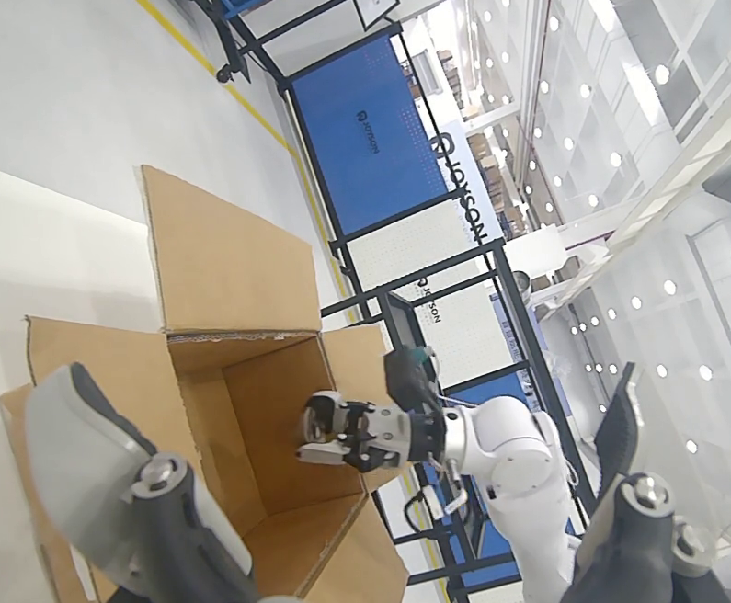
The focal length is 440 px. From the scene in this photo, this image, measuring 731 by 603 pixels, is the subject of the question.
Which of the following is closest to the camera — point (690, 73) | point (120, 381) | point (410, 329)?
point (120, 381)

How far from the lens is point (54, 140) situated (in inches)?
54.67

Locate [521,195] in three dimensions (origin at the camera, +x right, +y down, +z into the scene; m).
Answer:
(2.089, -1.425, 5.872)

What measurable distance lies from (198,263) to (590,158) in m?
6.119

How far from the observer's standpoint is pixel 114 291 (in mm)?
510

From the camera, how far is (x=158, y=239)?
1.063ft

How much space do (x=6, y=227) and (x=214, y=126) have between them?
224.0cm

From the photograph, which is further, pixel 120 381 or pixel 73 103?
pixel 73 103

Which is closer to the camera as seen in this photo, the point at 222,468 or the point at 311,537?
the point at 311,537

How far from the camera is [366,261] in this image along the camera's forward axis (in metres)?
3.451

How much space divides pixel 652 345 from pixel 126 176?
6.226 m

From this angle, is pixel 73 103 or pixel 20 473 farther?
pixel 73 103

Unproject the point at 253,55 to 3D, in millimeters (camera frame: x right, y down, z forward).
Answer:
(-795, -1750, 3368)

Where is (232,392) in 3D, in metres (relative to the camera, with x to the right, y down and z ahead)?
(-0.187, 0.127, 0.626)

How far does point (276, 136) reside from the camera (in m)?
3.322

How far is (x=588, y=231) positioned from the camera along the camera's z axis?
5231mm

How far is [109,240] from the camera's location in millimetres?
538

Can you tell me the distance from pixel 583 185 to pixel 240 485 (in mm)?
6122

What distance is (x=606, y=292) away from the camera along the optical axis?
19.188 ft

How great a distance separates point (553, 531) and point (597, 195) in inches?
236.35

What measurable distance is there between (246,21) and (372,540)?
359.7 cm

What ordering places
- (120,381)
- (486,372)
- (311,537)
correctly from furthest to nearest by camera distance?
(486,372)
(311,537)
(120,381)

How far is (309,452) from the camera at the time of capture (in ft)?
1.532
